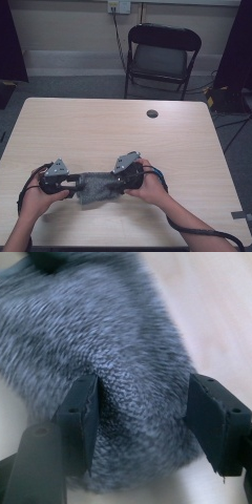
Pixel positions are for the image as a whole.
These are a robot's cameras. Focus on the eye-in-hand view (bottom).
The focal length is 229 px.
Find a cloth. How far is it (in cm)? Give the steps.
Location: (85, 325)
Opposite edges: (44, 272), (147, 478)
Size in pixels = √((147 - 44)² + (478 - 272)²) = 230 px
Real size ≈ 10.2 cm
Depth = focal length · real size / size in pixels = 229 · 10.2 / 230 = 10.2 cm
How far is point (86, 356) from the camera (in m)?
0.093
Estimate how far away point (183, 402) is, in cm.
9.4
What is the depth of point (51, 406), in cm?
9.1
